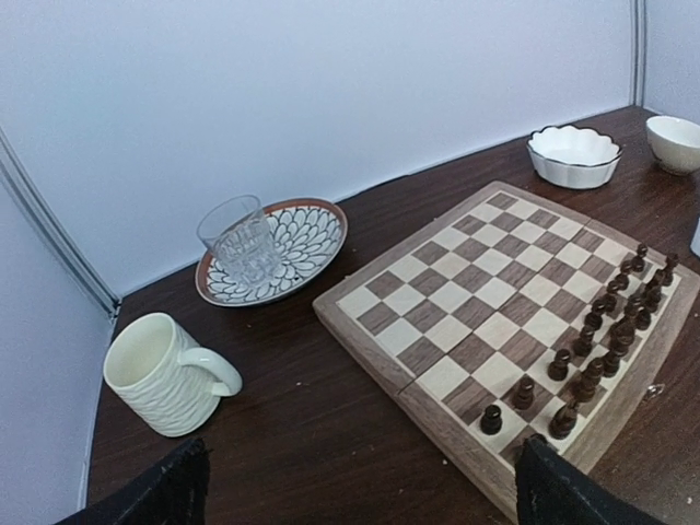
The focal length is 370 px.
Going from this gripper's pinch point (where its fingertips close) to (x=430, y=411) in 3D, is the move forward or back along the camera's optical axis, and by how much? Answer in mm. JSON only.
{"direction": "forward", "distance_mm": 159}

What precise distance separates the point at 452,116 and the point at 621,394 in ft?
1.623

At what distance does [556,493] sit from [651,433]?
0.758 ft

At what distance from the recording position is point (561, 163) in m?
0.414

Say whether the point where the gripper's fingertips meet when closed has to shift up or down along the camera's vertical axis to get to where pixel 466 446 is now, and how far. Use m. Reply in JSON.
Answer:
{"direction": "down", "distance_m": 0.065}

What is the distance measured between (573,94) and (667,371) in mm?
598

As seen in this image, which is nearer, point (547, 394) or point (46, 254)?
point (547, 394)

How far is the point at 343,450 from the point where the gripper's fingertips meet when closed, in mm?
200

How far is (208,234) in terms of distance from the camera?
0.408 m

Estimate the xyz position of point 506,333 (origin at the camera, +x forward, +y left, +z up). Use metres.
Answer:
(0.284, -0.120, -0.049)

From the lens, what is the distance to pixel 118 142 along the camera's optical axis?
0.430 meters

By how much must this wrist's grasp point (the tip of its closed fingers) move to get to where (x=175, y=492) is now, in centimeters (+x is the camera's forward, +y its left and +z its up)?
(-2.1, 4.7, -0.1)

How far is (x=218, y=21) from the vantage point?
1.264 feet

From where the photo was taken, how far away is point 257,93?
46.0cm

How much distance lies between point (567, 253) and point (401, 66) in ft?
1.197

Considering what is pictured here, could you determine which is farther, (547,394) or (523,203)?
(523,203)

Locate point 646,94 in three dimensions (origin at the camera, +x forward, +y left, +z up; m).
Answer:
(0.610, -0.670, 0.418)

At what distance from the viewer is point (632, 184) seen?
0.416m

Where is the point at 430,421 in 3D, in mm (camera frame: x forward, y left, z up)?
(246, -50, -106)

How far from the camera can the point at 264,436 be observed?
296 mm

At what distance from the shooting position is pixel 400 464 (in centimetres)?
25.1

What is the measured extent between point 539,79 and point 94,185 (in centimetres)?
77.5

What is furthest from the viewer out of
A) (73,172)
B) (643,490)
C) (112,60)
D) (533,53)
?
(533,53)

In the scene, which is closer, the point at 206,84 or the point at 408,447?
the point at 408,447

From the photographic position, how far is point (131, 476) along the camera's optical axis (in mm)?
284

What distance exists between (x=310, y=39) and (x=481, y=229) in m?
0.344

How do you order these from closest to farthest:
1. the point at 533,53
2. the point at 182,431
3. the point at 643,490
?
the point at 643,490
the point at 182,431
the point at 533,53
